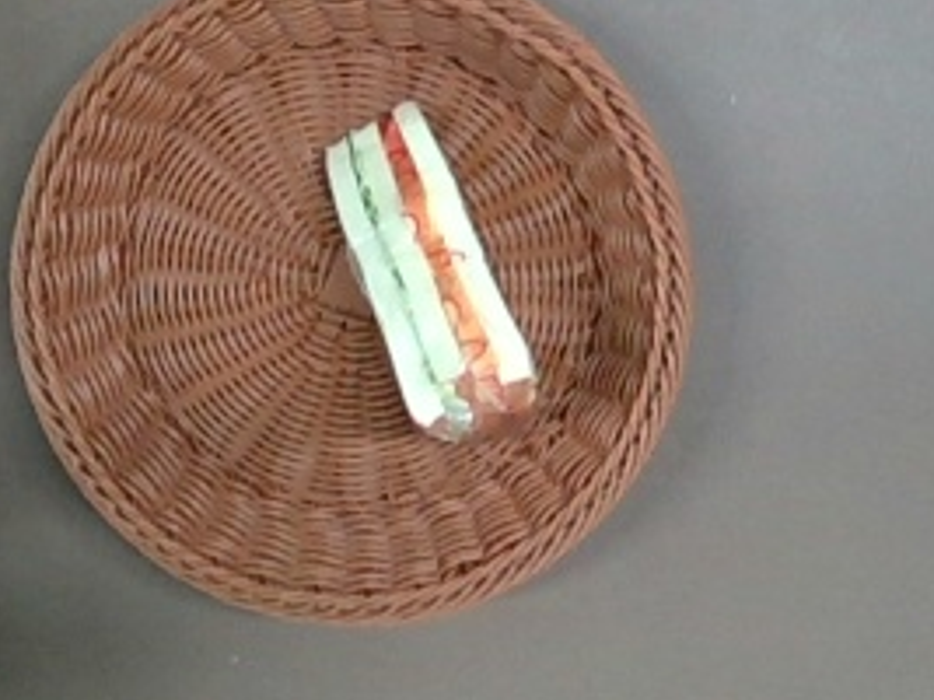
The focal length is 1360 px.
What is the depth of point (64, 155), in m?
0.582
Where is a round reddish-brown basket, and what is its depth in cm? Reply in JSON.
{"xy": [162, 313], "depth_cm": 62.3}
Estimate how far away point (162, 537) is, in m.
0.596
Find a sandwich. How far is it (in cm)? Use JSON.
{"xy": [435, 278], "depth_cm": 53.7}
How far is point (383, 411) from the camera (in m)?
0.626
